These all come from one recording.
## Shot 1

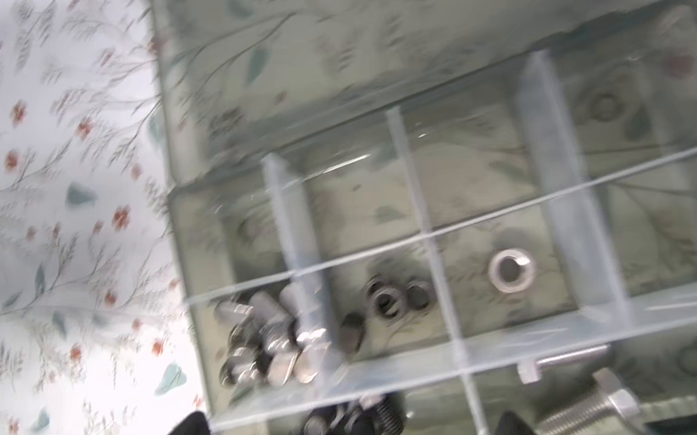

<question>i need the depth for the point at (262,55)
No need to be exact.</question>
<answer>roughly 26 cm</answer>
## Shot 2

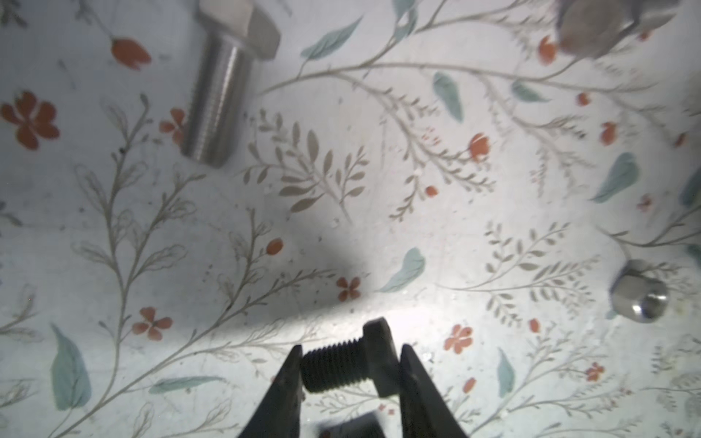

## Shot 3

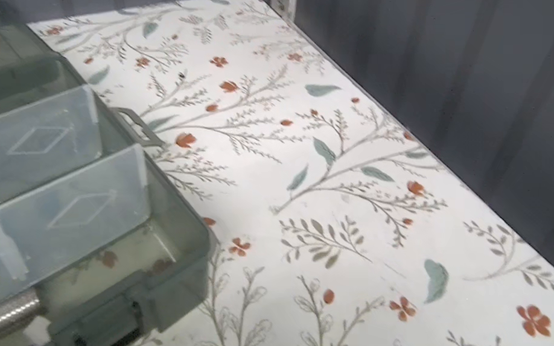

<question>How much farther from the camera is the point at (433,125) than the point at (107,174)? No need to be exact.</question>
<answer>roughly 17 cm</answer>
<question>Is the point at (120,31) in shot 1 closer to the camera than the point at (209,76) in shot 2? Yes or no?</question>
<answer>no</answer>
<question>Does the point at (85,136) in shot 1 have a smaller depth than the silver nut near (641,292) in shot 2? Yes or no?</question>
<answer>no</answer>
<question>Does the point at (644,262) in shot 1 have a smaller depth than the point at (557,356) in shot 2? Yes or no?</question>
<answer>no</answer>
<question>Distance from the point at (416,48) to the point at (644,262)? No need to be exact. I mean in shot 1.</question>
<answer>roughly 18 cm</answer>
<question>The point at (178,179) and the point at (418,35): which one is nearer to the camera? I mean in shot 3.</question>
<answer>the point at (178,179)</answer>
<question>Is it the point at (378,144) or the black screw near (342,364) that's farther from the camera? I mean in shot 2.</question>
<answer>the point at (378,144)</answer>
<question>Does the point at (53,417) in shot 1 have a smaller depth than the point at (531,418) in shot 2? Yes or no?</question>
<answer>no</answer>
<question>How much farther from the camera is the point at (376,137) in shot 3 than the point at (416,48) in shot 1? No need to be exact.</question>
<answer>8 cm</answer>
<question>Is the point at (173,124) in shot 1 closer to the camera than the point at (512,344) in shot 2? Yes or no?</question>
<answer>no</answer>
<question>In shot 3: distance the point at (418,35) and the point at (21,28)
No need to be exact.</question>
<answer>roughly 36 cm</answer>
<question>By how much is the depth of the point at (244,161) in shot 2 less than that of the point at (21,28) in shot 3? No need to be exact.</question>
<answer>25 cm</answer>
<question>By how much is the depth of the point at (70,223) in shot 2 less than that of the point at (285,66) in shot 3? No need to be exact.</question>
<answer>29 cm</answer>
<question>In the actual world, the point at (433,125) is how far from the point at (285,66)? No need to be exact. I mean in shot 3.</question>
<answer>roughly 14 cm</answer>
